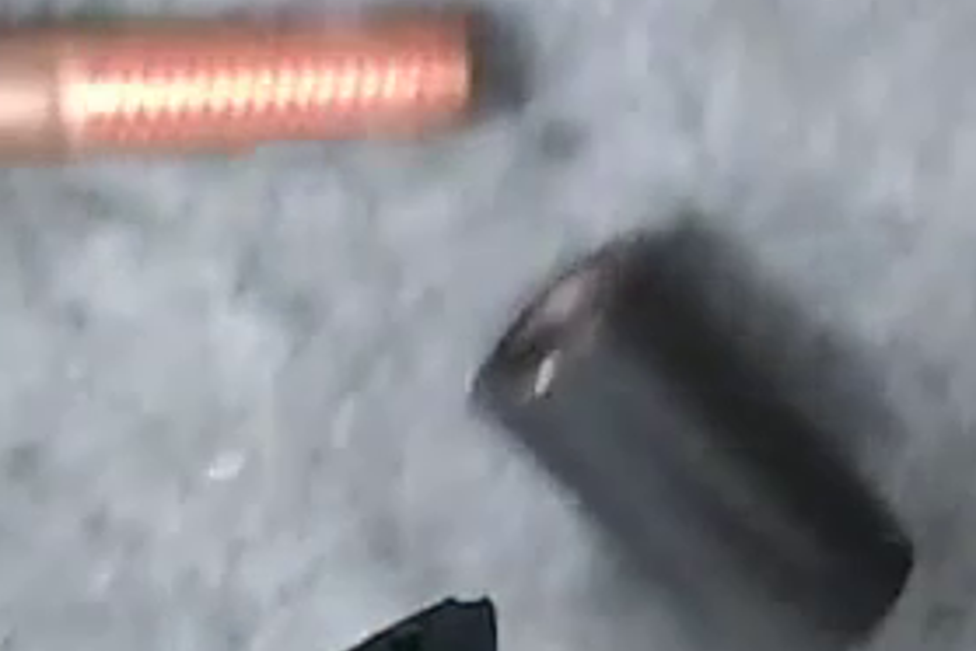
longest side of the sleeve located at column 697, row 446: 3.8 centimeters
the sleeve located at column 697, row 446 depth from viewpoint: 12.0 centimeters
